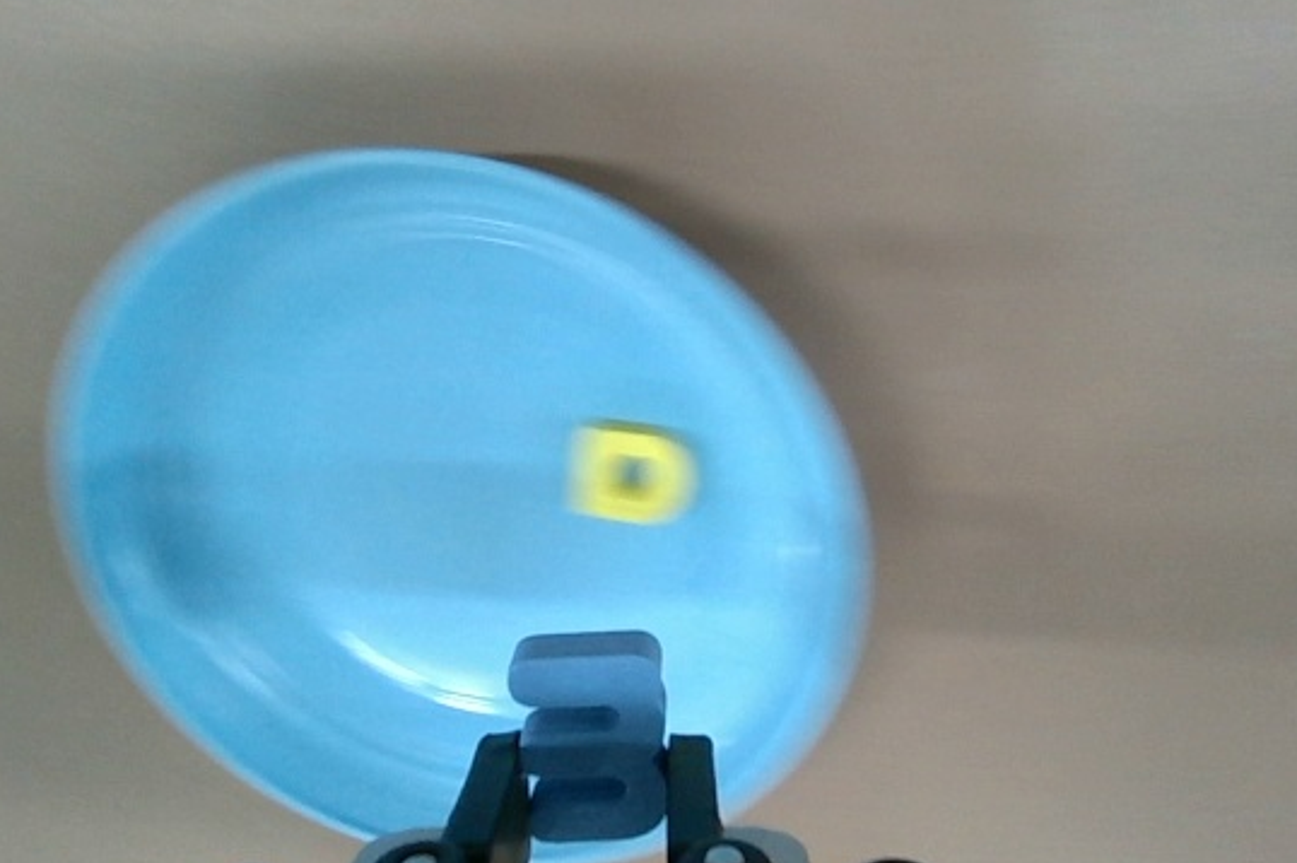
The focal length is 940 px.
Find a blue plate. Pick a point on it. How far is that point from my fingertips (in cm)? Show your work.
Where the fingertips would meet: at (597, 788), depth ≈ 16.4 cm
Blue plate: at (403, 413), depth ≈ 23.7 cm
Ahead = object depth - fingertip depth = 23.7 - 16.4 = 7.3 cm
Right of the fingertips ≈ -5.4 cm
Down from the fingertips ≈ -6.8 cm
Distance = √(ahead² + right² + down²) = √(7.3² + (-5.4)² + (-6.8)²) = 11.3 cm
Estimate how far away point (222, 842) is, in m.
0.316
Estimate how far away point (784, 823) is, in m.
0.281
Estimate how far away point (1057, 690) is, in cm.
25.0
